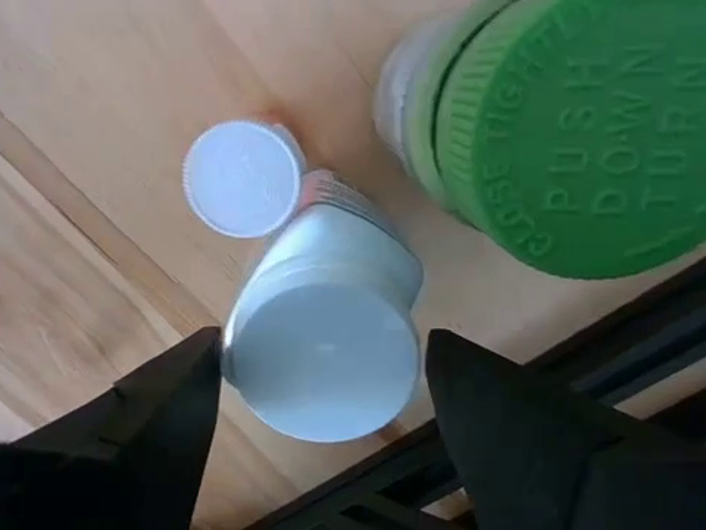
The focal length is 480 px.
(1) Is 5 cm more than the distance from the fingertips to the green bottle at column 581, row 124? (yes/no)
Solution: No
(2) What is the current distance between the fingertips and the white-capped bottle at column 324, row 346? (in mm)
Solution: 11 mm
